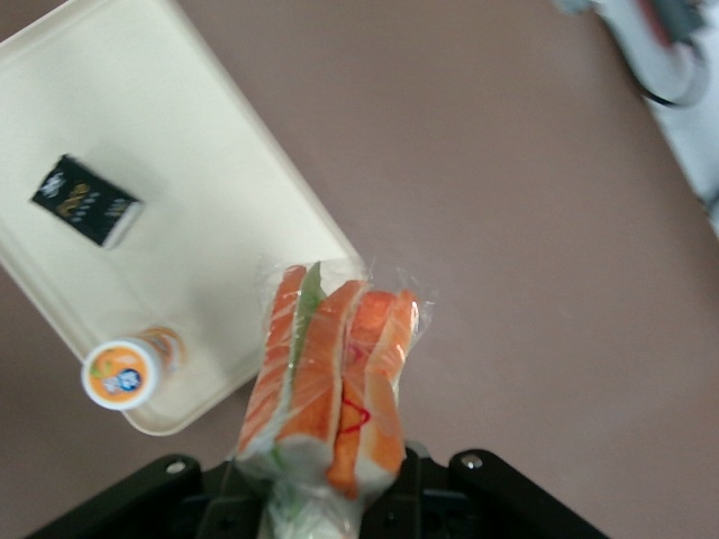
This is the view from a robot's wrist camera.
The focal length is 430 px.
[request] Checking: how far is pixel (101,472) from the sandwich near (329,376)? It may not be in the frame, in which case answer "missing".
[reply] 42.0 cm.
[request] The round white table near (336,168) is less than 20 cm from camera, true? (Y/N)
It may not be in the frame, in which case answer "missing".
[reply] missing
